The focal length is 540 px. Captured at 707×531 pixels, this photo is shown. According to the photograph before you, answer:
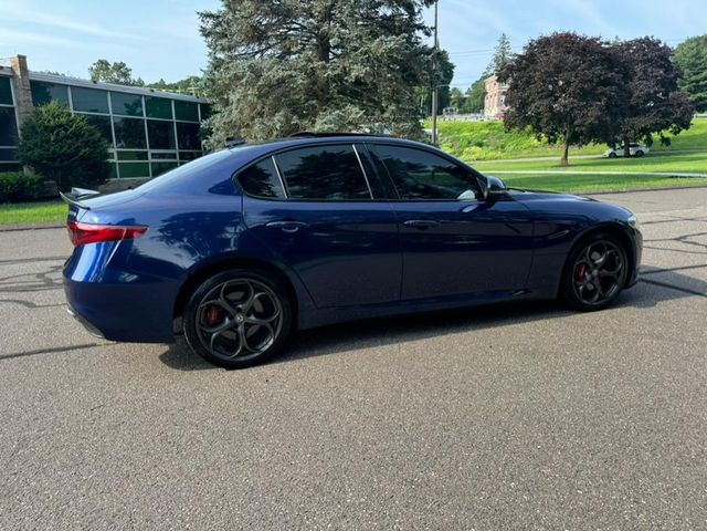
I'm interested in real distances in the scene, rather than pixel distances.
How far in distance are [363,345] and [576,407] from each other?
5.47ft

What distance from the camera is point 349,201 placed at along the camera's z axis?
4.13 meters

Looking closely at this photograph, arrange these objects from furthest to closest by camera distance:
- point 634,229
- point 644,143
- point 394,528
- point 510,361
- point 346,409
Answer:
point 644,143
point 634,229
point 510,361
point 346,409
point 394,528

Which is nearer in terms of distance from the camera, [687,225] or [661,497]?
[661,497]

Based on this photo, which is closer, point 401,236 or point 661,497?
point 661,497

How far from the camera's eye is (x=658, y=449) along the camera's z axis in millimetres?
2760

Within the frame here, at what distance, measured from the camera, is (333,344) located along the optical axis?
14.3ft

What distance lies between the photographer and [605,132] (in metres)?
34.7

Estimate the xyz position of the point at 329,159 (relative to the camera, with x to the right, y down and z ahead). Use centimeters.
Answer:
(-18, -82, 421)

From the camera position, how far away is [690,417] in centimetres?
307

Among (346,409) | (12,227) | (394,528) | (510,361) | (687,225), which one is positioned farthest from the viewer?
(12,227)

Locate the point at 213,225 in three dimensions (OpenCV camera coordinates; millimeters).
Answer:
(-959, -277, 3727)

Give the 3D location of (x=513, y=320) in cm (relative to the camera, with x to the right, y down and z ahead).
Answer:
(142, 49, 484)

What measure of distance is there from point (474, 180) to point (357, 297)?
1.44 metres

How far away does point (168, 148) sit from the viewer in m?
27.0

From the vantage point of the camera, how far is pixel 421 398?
3359 mm

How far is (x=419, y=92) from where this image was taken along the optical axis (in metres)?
23.7

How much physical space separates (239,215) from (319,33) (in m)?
20.4

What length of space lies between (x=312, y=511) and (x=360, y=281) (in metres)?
2.04

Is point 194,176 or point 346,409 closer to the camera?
point 346,409

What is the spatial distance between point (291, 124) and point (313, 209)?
1876 centimetres

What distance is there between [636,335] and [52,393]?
4347 millimetres

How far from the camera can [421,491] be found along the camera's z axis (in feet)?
8.07
